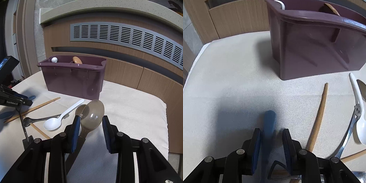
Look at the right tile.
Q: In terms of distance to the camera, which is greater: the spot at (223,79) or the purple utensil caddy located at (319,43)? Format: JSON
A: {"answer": "spot at (223,79)"}
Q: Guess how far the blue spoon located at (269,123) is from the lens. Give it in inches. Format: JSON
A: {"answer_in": 5.0}
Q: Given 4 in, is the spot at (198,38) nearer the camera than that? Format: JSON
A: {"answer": false}
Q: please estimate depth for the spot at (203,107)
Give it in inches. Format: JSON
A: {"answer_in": 5.4}
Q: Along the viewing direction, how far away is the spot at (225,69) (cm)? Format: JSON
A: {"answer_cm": 17.4}
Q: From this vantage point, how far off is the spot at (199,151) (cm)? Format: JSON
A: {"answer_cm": 10.4}
